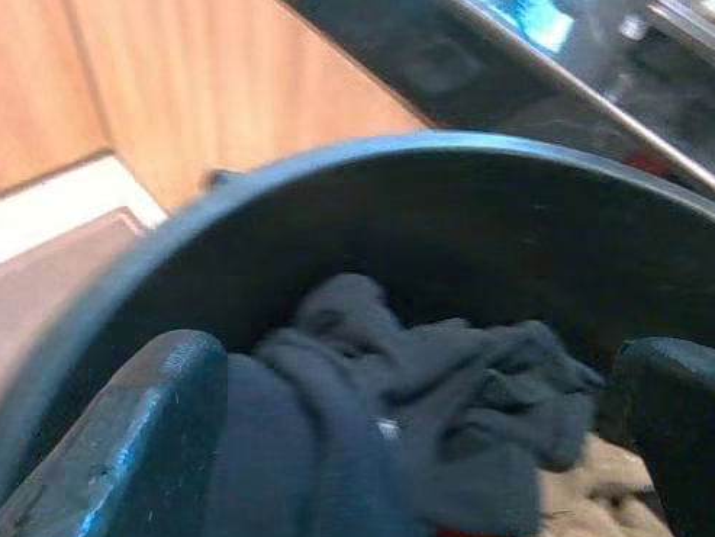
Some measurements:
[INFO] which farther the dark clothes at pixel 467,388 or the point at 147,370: the dark clothes at pixel 467,388
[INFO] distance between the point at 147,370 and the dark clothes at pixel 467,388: 222 mm
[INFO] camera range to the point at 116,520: 60 mm
